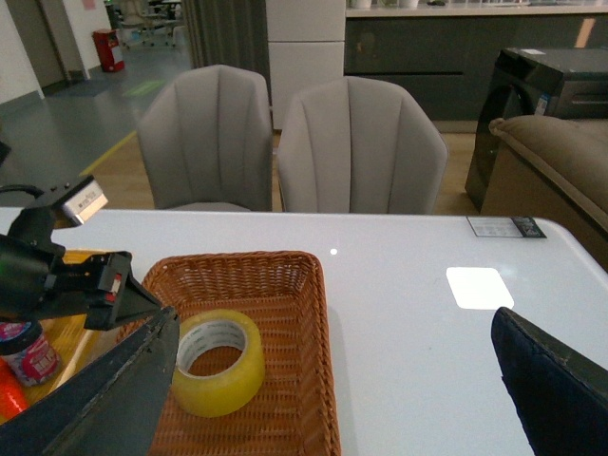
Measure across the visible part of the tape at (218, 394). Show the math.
Real span ≈ 12.1 cm
Edge pixels: (213, 416), (228, 309)
Span in pixels = √((228 − 213)² + (416 − 309)²) = 108 px
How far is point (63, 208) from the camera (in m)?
0.31
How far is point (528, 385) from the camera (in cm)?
8.4
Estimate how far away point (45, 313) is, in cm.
29.3
